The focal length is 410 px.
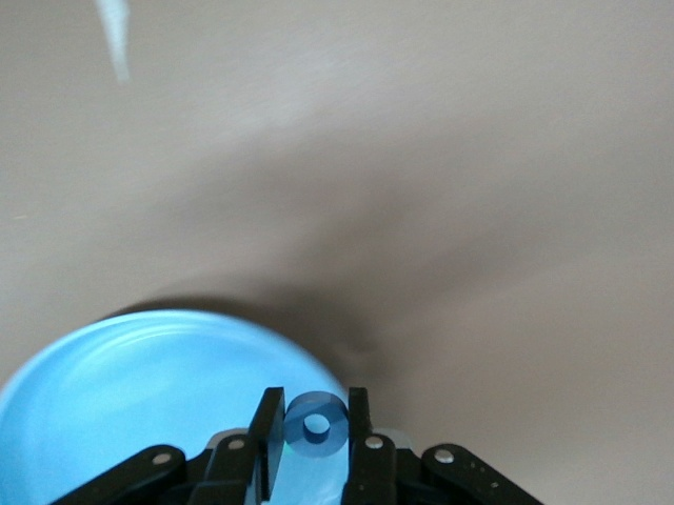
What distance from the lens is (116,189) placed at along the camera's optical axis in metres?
0.205

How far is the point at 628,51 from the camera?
0.209m

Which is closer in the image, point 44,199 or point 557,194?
point 44,199

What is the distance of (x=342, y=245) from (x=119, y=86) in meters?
0.134

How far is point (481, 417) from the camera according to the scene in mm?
258

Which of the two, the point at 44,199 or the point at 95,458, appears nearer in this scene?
the point at 44,199

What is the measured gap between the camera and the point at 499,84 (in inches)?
8.19

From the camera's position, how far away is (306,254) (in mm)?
222

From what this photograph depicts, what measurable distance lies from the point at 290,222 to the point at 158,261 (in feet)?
0.239

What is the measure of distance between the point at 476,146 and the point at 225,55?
5.27 inches

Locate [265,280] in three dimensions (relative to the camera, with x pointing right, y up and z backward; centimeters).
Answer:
(-4.1, -1.3, -22.3)

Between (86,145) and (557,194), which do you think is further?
(557,194)

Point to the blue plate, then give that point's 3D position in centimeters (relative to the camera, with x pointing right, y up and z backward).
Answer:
[126, 400], at (-12.1, -8.2, -23.0)

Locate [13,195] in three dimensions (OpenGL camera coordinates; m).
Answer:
(-0.163, 0.031, -0.201)

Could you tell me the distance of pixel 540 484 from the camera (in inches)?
10.82

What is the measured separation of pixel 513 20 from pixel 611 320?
0.182 meters

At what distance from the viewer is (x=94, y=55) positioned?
0.189 meters

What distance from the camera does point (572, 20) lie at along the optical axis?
8.00 inches
